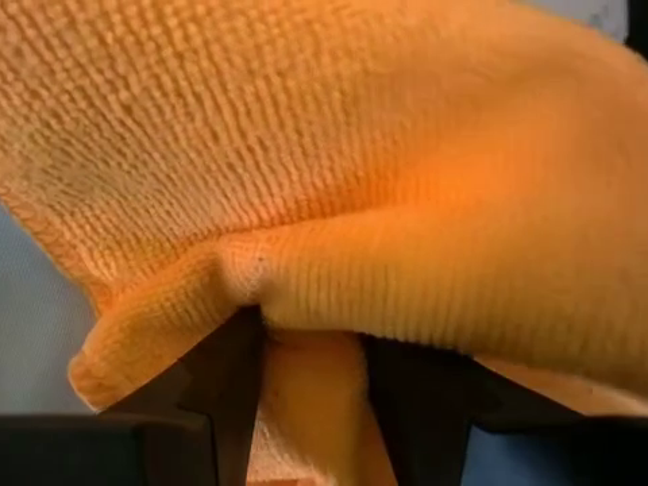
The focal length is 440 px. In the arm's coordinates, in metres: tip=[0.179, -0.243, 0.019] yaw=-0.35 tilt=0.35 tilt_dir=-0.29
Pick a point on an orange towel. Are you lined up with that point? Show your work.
Orange towel: pixel (240, 270)
Going straight down, the gripper lands at: (312, 323)
Offset right in the picture ≈ -0.021 m
Offset up in the picture ≈ 0.019 m
Picture right, in the arm's axes = (cos(yaw), sin(yaw)) = (cos(-0.35), sin(-0.35)) = (0.939, -0.343)
Picture up, in the arm's axes = (-sin(yaw), cos(yaw)) = (0.343, 0.939)
Move = offset right × picture right + offset up × picture up = -0.021 × (0.939, -0.343) + 0.019 × (0.343, 0.939) = (-0.013, 0.025) m
Target = tip + move = (0.179, -0.243) + (-0.013, 0.025) = (0.166, -0.218) m
Distance to move = √((-0.013)² + 0.025²) = 0.028 m
Lined up (within 0.02 m)? 0.028 ≥ 0.02, so no
